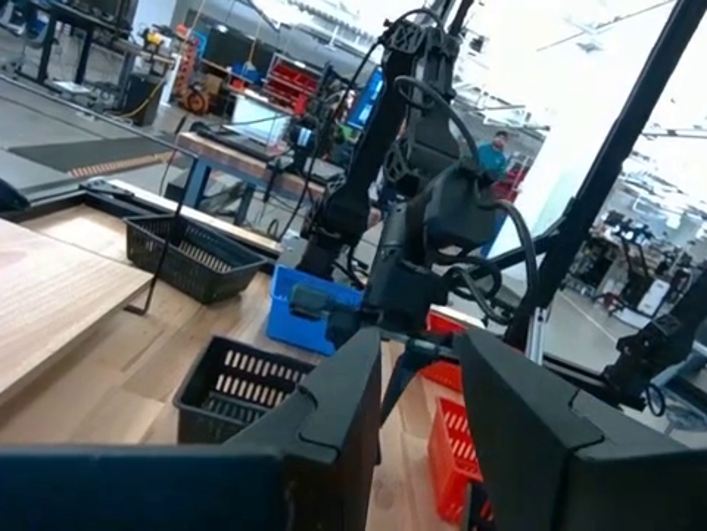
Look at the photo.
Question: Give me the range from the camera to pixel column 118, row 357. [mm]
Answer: 449 millimetres.

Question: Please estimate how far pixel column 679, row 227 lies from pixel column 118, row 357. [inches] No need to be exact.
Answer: 164 inches.

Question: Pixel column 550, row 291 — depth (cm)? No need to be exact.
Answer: 76 centimetres.

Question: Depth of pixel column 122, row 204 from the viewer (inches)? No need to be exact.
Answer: 31 inches.

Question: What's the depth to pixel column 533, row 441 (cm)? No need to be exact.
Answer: 7 centimetres.

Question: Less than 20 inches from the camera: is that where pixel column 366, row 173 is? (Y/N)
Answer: N.

